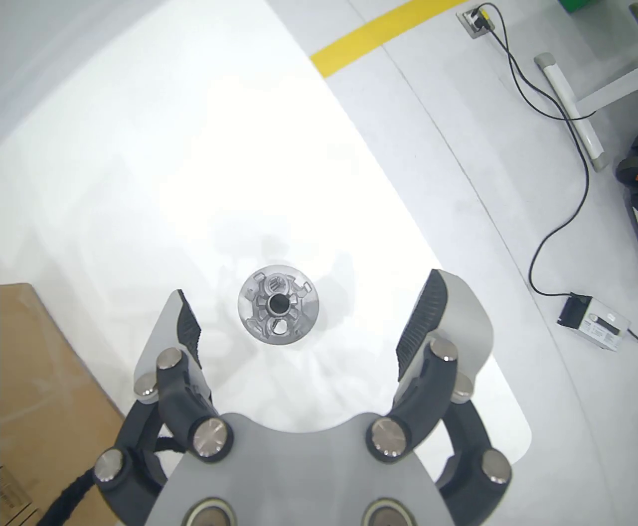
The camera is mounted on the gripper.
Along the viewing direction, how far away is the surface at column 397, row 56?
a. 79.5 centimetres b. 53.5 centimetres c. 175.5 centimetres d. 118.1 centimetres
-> a
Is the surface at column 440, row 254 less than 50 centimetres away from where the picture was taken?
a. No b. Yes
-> a
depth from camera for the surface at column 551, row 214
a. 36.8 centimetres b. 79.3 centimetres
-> b
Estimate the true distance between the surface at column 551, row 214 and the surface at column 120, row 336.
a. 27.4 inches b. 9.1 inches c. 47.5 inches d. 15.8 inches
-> c
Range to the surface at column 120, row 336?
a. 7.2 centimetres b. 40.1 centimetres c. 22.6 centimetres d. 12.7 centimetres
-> c
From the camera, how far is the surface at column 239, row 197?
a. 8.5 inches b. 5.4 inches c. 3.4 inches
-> a
